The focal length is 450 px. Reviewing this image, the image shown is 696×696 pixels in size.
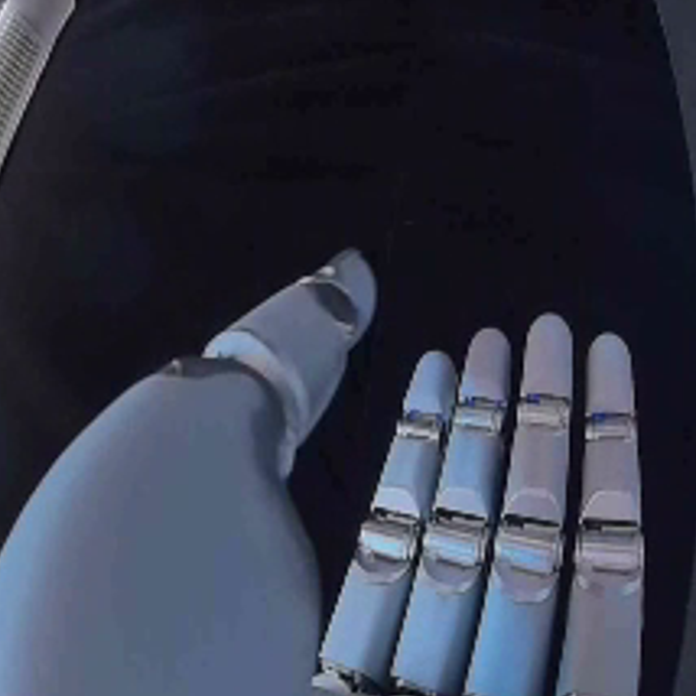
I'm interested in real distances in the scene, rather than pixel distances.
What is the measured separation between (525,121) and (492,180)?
0.109m

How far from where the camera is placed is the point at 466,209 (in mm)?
649

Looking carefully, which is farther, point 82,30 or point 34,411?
point 82,30

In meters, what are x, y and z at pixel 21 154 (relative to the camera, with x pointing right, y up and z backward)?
(-0.931, 0.495, -1.048)

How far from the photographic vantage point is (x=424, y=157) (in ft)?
2.266

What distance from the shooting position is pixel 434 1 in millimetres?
778

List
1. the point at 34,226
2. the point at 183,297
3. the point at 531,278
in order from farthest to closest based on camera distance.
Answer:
the point at 34,226
the point at 183,297
the point at 531,278

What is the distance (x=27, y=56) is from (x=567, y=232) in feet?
5.157

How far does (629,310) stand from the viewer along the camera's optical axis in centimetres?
53.8

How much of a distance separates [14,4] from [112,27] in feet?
1.437

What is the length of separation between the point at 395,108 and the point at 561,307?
37.9 cm

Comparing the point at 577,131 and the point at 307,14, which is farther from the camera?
the point at 307,14

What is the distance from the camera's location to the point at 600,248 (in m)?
0.578

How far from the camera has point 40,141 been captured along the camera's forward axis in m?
1.029

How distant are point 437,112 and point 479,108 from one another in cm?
6.9

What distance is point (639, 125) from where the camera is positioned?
610mm

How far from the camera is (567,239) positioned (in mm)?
596

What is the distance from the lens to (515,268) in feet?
1.987

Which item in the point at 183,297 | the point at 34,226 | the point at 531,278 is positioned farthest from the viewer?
the point at 34,226

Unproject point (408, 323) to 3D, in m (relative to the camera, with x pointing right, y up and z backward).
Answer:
(0.084, 0.028, -0.624)

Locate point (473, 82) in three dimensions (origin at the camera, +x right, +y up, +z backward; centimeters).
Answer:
(21.5, 36.3, -70.6)

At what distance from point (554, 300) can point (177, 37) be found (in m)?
0.958

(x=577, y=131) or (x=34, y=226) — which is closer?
(x=577, y=131)
